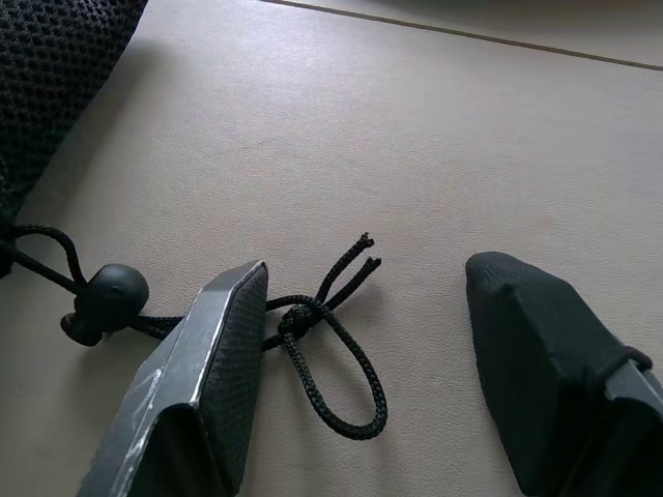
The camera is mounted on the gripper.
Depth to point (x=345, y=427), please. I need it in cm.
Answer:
8.2 cm.
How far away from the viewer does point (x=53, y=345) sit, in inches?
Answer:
4.0 in.
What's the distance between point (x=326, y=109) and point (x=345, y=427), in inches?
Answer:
4.2 in.
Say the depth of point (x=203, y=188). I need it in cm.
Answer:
12.9 cm.
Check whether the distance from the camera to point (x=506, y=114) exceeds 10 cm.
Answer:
Yes.
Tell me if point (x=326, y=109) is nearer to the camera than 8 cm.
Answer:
No.
